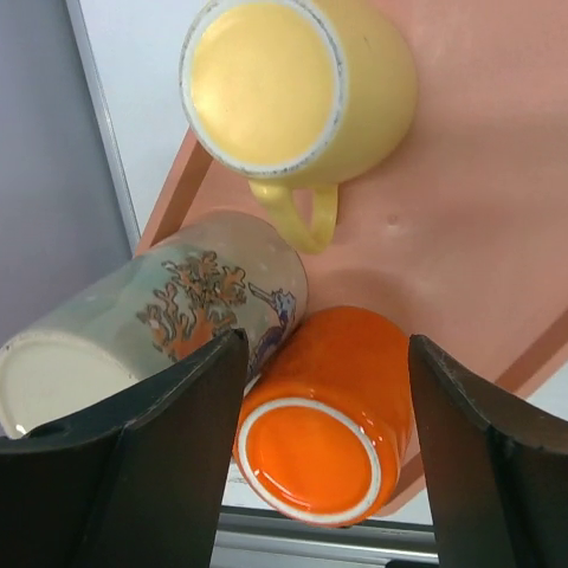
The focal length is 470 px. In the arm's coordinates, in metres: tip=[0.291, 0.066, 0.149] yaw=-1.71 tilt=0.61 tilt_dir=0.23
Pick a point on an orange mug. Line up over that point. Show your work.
Orange mug: at (326, 423)
Where the gripper would land: (387, 252)
Offset right in the image ~ -0.011 m
Offset up in the image ~ -0.058 m
Image right, in the arm's axes = (cos(yaw), sin(yaw)) = (cos(-1.71), sin(-1.71)) = (-0.139, -0.990)
Image up, in the arm's axes = (-sin(yaw), cos(yaw)) = (0.990, -0.139)
Move = offset right * image right + offset up * image up = -0.011 * (-0.139, -0.990) + (-0.058) * (0.990, -0.139) = (-0.056, 0.019) m
Goal = tip + move = (0.291, 0.066) + (-0.056, 0.019) = (0.235, 0.085) m
Length of the move = sqrt((-0.056)**2 + 0.019**2) = 0.059 m
Lined up before the move (within 0.02 m)? 0.059 >= 0.02, so no
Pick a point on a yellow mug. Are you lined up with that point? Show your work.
Yellow mug: at (299, 88)
Where the gripper would land: (387, 252)
Offset right in the image ~ -0.014 m
Offset up in the image ~ 0.077 m
Image right, in the arm's axes = (cos(yaw), sin(yaw)) = (cos(-1.71), sin(-1.71)) = (-0.139, -0.990)
Image up, in the arm's axes = (-sin(yaw), cos(yaw)) = (0.990, -0.139)
Move = offset right * image right + offset up * image up = -0.014 * (-0.139, -0.990) + 0.077 * (0.990, -0.139) = (0.078, 0.003) m
Goal = tip + move = (0.291, 0.066) + (0.078, 0.003) = (0.369, 0.069) m
Length of the move = sqrt(0.078**2 + 0.003**2) = 0.078 m
Lined up (within 0.02 m)? 0.078 >= 0.02, so no
